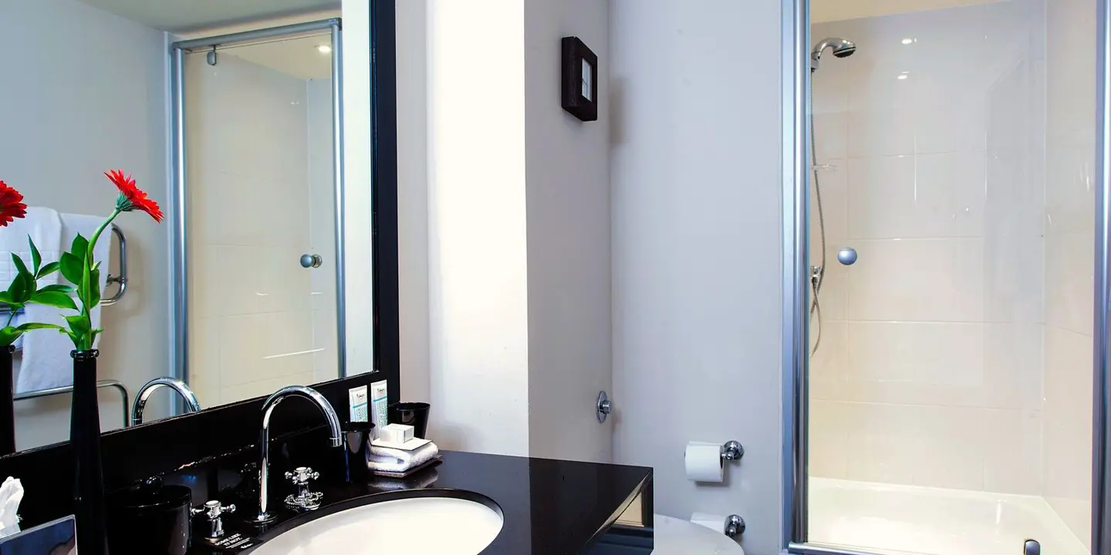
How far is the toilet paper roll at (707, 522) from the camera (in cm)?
219.1
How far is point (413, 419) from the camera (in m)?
1.33
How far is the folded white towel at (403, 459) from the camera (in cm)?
114.6
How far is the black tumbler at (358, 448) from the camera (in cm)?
112.7
